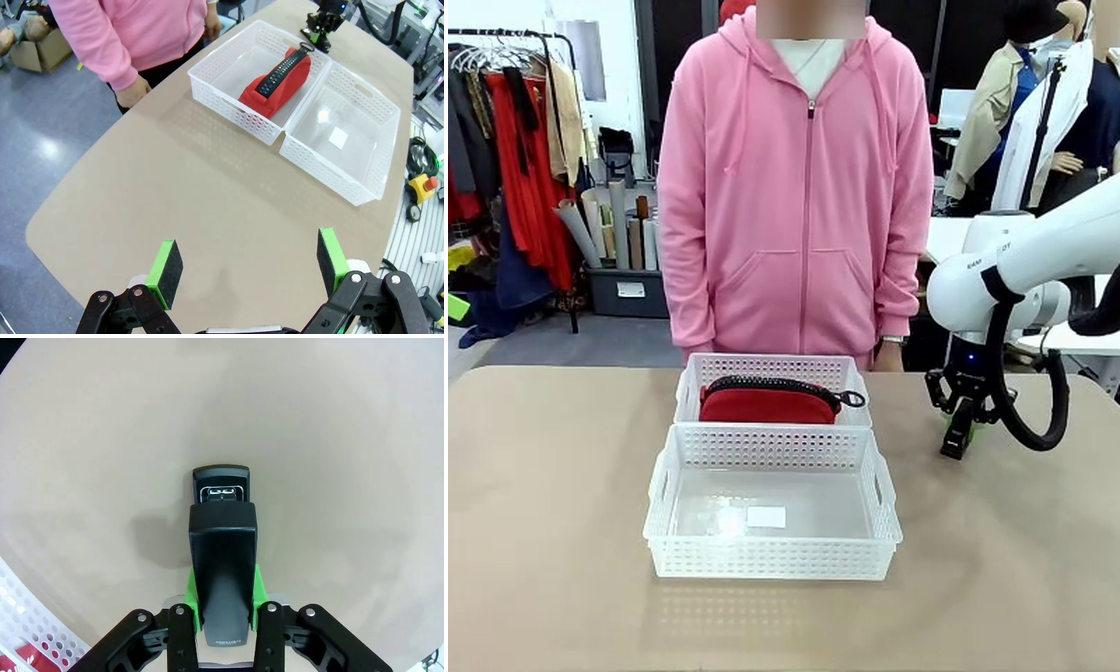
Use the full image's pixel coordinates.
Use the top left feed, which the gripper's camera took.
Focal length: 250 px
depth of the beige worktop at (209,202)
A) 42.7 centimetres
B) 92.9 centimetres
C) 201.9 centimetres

A

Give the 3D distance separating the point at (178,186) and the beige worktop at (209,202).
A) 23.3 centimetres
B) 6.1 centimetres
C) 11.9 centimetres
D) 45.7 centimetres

B

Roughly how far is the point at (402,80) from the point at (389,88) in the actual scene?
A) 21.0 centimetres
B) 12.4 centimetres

B

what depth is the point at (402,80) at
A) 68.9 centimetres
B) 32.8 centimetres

A

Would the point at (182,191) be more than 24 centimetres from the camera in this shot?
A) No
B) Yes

B

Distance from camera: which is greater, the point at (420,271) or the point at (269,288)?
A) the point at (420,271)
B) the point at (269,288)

A

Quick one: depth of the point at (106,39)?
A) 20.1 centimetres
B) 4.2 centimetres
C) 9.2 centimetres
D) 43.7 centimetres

D

